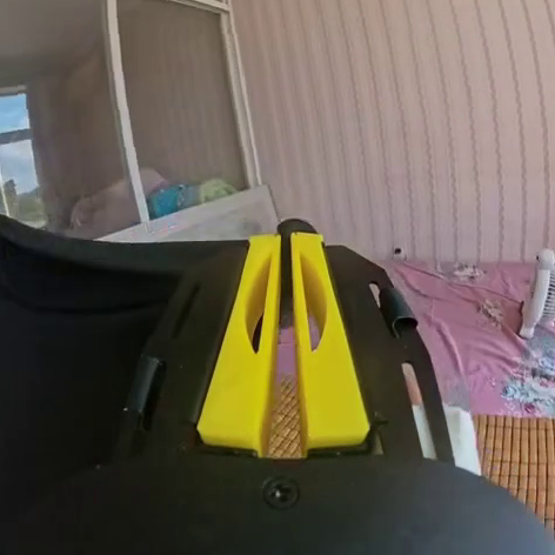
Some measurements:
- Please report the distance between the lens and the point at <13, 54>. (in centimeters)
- 102.1 centimeters
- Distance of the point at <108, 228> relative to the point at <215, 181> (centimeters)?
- 79.4 centimeters
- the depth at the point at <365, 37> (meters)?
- 1.496 meters
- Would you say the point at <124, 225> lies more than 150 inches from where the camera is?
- nope
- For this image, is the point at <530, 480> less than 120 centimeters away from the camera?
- yep
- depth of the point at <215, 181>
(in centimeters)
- 207.5 centimeters
